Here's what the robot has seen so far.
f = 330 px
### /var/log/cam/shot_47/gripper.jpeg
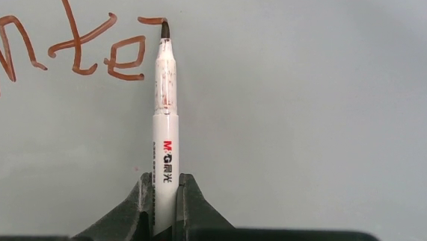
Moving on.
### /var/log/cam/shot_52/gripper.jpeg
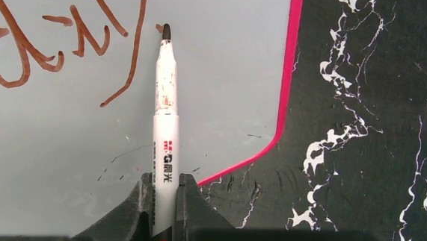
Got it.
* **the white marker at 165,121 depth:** 122 mm
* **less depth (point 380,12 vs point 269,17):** point 269,17
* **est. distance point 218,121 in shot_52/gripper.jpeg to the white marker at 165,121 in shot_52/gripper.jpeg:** 72 mm
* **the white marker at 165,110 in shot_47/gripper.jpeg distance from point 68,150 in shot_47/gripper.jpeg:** 76 mm
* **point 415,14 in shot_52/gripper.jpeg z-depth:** 298 mm
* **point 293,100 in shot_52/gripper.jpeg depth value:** 276 mm
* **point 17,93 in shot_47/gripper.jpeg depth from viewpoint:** 141 mm
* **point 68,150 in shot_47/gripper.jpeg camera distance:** 164 mm
